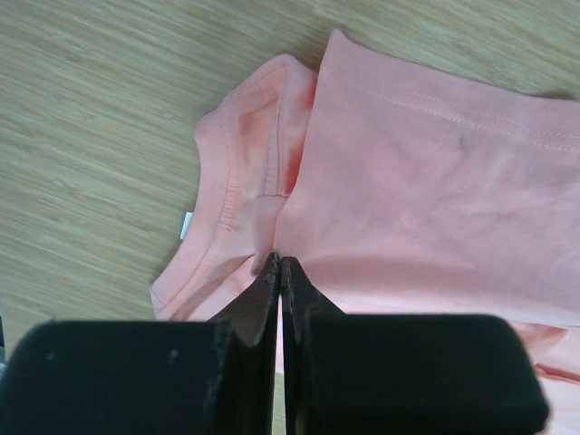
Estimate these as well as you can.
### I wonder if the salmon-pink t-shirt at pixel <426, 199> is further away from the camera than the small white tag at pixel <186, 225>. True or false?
false

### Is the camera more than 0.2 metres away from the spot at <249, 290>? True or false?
false

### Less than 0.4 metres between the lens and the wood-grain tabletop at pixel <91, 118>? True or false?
true

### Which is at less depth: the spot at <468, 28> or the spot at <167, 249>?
the spot at <468, 28>

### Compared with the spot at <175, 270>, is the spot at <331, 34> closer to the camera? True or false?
true

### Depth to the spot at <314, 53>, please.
0.186 metres

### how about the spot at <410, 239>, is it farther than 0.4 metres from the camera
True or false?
false

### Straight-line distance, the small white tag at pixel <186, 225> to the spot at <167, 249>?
0.031 metres

